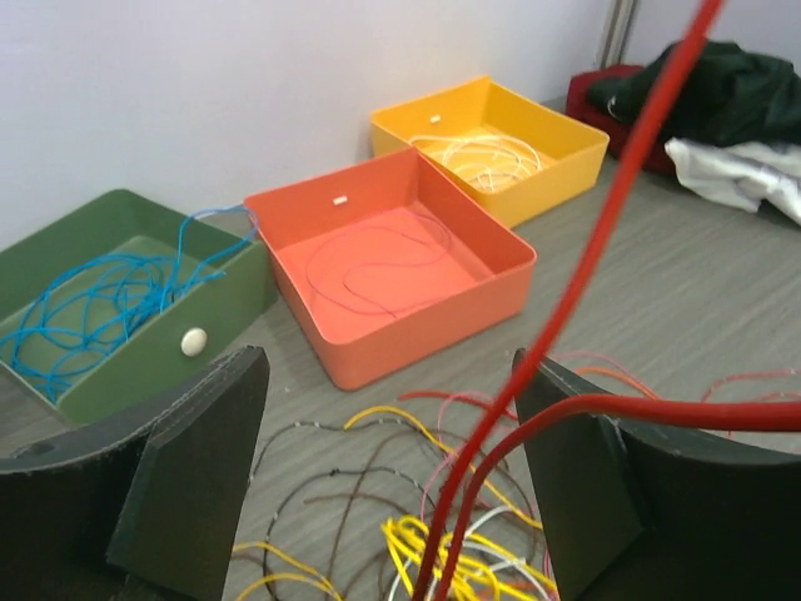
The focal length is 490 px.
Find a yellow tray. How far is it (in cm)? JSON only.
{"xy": [477, 103], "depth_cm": 63.5}
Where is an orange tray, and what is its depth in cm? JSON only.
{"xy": [393, 266], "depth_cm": 47.0}
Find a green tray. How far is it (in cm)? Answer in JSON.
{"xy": [120, 222], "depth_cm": 48.6}
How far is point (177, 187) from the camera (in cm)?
50.5
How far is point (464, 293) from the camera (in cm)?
36.3
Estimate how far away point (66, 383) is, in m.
0.372
